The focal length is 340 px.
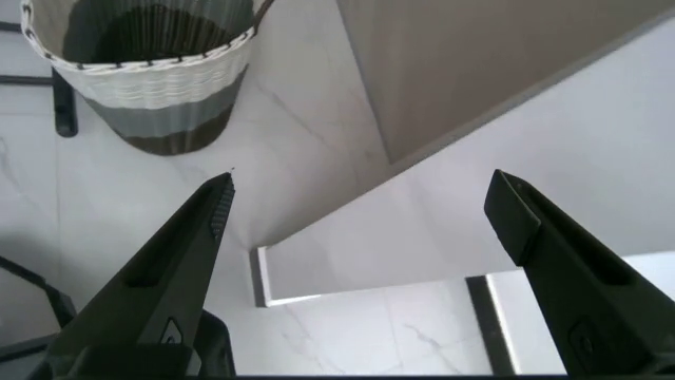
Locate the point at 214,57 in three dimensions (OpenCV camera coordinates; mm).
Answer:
(-193, -213, 549)

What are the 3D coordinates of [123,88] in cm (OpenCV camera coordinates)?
(-33.5, -16.1, 53.7)

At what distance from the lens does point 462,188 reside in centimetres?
31.2

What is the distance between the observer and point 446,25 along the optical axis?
1031 millimetres

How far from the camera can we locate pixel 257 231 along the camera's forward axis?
37.41 inches

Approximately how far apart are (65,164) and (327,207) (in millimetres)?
681

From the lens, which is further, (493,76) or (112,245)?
(493,76)

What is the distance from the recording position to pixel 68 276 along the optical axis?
2.395 feet

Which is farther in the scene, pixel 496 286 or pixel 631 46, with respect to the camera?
pixel 496 286

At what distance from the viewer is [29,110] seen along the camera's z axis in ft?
2.570

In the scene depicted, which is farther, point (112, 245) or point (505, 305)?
point (505, 305)

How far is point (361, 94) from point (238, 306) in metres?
0.865

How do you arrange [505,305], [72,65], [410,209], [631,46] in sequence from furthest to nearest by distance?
[505,305], [72,65], [410,209], [631,46]

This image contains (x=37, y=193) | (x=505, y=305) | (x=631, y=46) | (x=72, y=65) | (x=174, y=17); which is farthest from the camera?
(x=505, y=305)

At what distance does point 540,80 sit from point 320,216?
2.285 feet

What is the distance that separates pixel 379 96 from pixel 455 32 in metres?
0.347

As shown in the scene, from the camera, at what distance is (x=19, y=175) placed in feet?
2.435

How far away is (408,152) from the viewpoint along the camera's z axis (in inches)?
46.41

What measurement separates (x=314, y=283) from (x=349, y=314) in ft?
1.515

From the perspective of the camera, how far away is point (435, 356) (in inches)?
44.10

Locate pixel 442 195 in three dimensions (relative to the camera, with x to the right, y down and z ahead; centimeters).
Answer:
(10.6, 0.7, 33.3)

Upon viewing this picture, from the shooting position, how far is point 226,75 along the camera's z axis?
648mm

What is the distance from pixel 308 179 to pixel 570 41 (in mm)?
767
